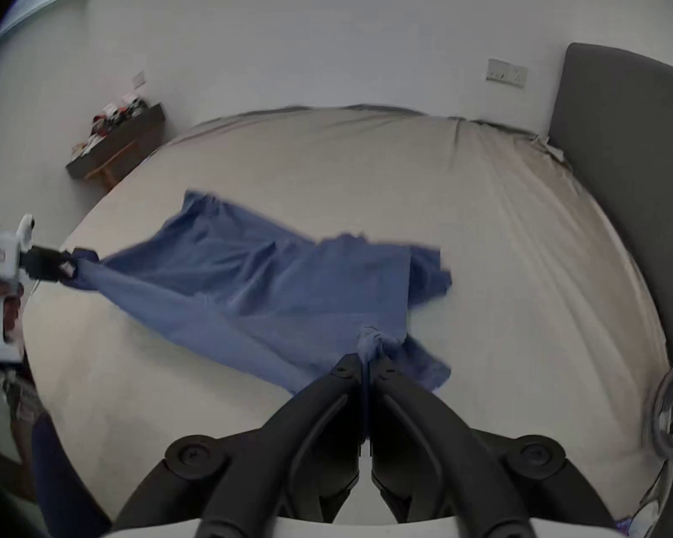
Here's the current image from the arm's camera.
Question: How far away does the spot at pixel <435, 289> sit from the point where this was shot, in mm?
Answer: 313

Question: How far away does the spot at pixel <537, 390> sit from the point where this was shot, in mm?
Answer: 204

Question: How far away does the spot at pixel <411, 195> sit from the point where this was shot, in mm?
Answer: 466

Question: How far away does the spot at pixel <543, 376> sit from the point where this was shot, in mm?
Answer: 211

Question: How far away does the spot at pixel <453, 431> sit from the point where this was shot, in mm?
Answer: 53

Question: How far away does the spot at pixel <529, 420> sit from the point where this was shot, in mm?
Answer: 185

